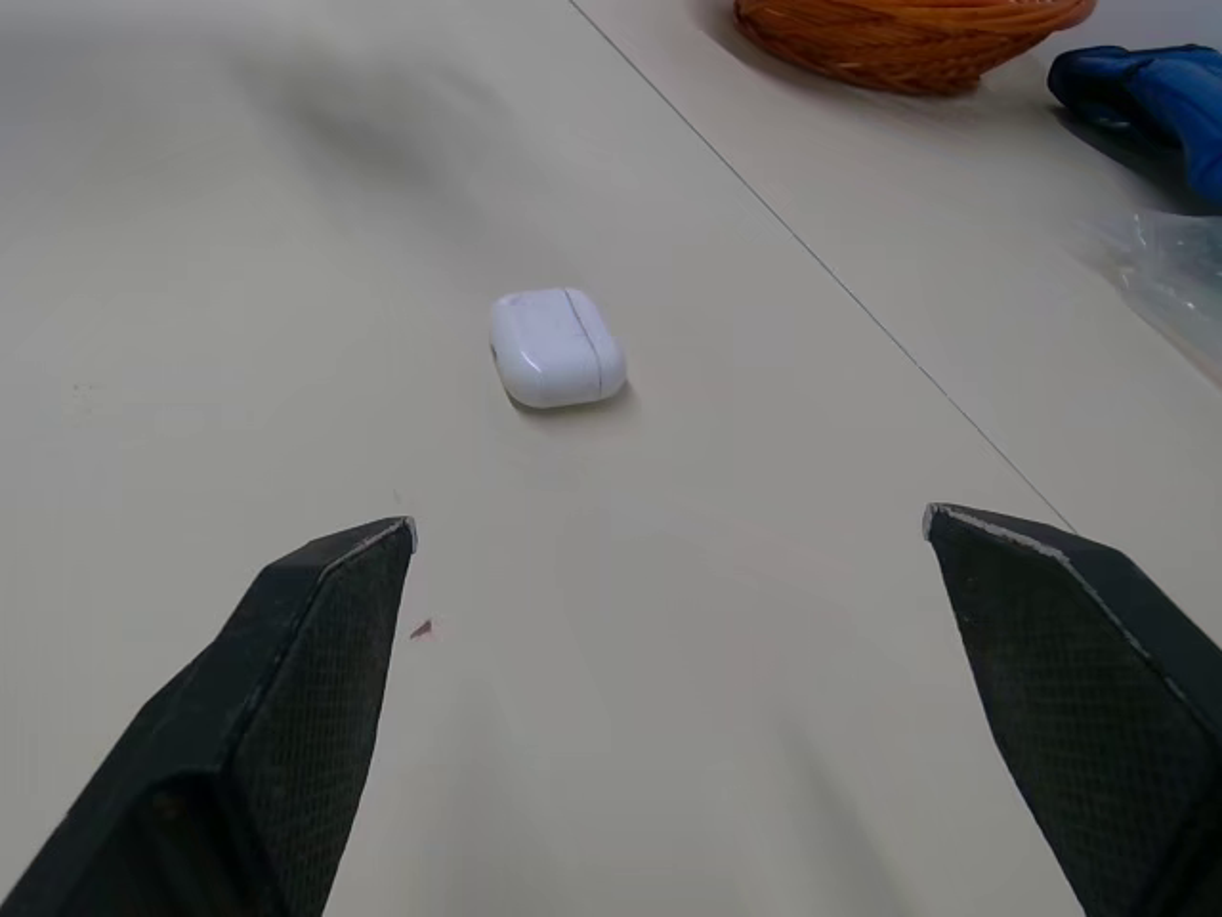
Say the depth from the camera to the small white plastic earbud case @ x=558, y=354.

roughly 24.3 cm

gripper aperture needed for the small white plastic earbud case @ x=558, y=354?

roughly 4.0 cm

